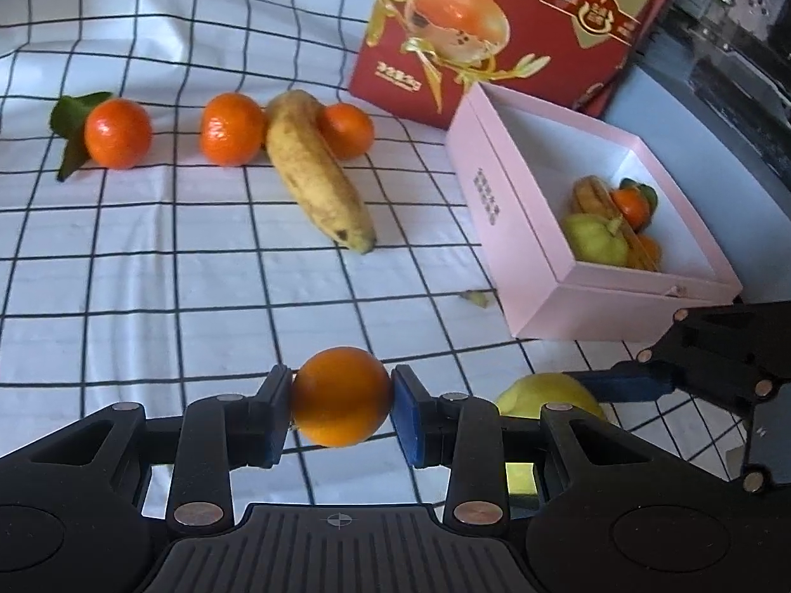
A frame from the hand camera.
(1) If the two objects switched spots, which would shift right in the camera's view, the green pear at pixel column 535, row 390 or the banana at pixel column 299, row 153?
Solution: The banana.
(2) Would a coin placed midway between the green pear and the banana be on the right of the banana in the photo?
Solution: Yes.
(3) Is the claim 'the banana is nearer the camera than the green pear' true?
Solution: No.
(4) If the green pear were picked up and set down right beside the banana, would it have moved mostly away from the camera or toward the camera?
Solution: Away from the camera.
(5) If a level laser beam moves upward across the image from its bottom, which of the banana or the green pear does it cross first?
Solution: The green pear.
